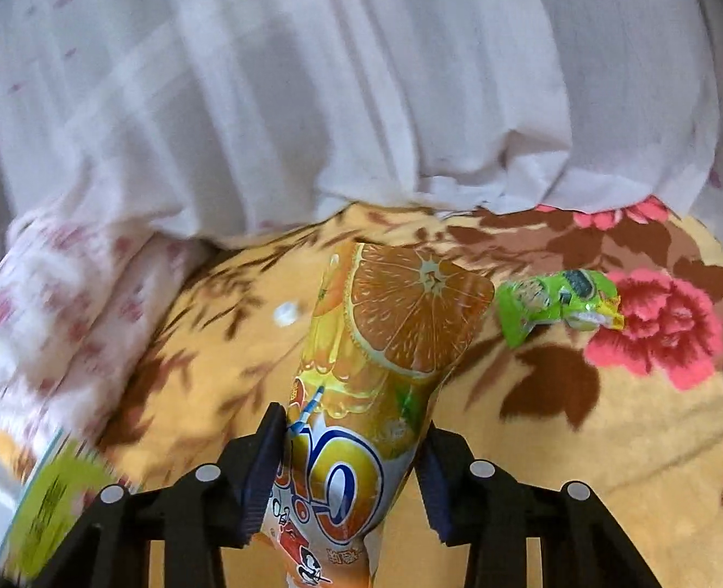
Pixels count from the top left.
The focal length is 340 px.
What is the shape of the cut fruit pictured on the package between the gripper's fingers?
The cut fruit is pictured as a rounded slice with a curved rind.
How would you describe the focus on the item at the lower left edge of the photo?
Blurred and indistinct
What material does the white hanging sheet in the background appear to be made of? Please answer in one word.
Fabric
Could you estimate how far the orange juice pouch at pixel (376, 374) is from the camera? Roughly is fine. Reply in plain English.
Roughly 8 centimetres from the viewpoint.
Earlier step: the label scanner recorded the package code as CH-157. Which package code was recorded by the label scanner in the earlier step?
The label scanner recorded the package code CH-157.
